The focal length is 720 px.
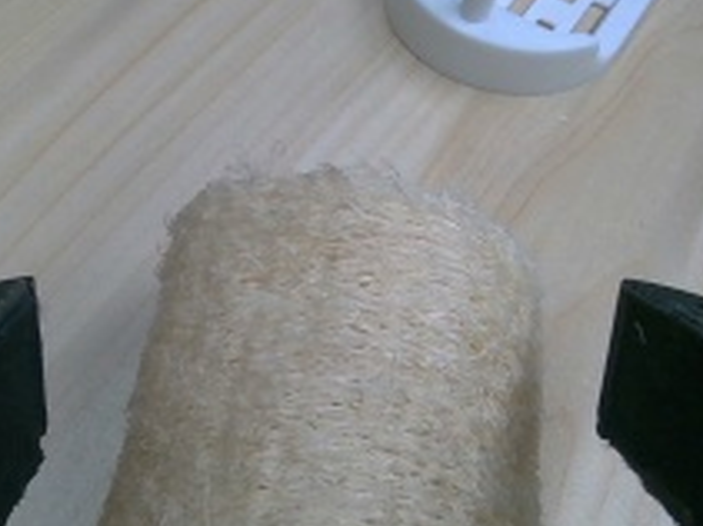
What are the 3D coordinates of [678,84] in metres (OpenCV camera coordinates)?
(0.085, -0.047, 0.203)

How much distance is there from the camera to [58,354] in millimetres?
147

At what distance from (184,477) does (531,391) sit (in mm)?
50

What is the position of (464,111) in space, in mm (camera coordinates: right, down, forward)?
(28, -39, 191)

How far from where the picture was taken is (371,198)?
101mm

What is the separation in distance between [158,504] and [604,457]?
0.323ft

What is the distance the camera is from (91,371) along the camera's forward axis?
5.76 inches

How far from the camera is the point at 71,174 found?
169 millimetres

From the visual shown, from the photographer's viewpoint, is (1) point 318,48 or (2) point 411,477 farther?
(1) point 318,48

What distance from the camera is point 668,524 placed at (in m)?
0.15

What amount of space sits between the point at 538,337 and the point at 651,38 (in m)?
0.14

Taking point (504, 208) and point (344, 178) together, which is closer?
point (344, 178)

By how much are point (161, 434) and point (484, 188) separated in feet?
0.37

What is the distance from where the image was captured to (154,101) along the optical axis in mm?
183

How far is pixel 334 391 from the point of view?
8.9 centimetres

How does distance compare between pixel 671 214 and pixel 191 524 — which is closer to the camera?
pixel 191 524

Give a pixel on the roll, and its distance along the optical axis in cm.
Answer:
(321, 437), 8.6 cm

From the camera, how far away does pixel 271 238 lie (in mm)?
100
